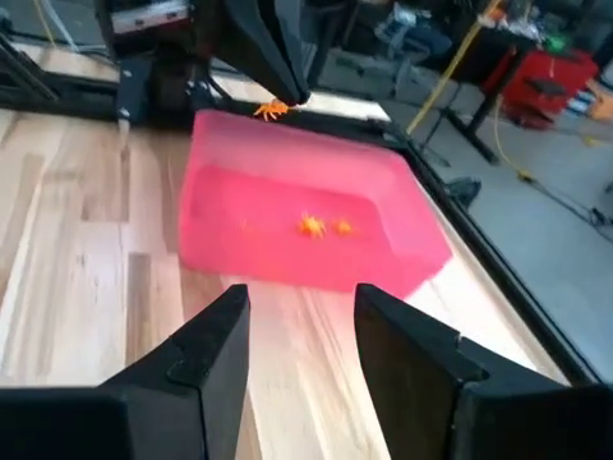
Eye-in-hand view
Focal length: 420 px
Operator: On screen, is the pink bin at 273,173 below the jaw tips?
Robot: No.
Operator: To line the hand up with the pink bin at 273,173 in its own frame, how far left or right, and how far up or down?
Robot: It's 0.2 inches left and 2.3 inches down in the gripper's frame.
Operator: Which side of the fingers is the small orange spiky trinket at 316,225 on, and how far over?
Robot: It comes to 1.6 inches right.
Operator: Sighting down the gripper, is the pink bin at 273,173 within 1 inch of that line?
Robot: No
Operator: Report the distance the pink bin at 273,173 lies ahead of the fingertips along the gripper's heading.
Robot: 16.2 inches from the fingertips.
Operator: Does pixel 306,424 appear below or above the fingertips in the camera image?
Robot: In the camera image, pixel 306,424 is below the fingertips.
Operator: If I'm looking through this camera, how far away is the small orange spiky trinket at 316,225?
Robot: Its depth is about 18.2 inches.
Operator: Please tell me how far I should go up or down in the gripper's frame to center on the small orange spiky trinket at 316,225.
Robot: You'd move 4.0 inches down.
